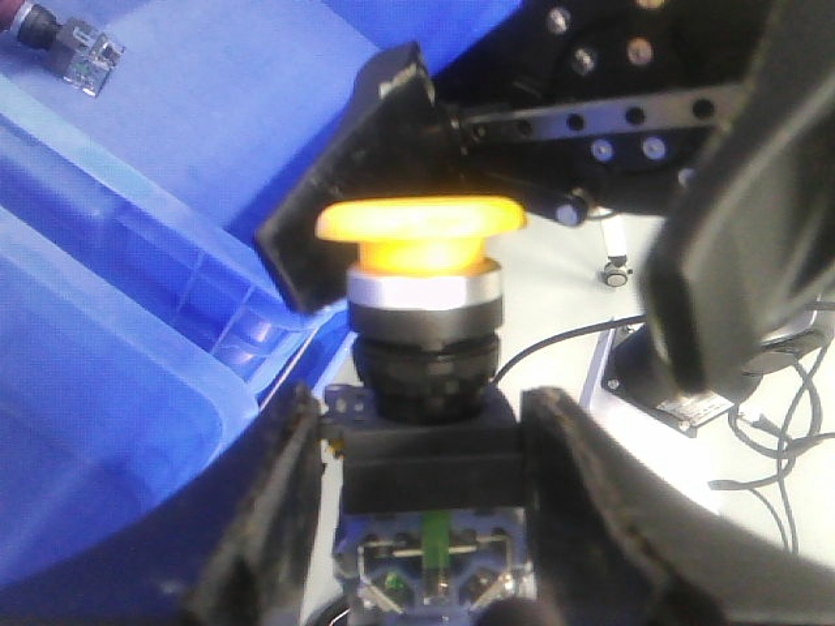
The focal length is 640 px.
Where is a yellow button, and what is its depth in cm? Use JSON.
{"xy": [431, 235], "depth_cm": 9.4}
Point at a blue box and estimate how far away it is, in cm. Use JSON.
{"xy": [149, 329], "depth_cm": 25.6}
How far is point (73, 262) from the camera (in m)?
0.253
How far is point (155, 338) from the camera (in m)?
0.256
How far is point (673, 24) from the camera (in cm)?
14.5
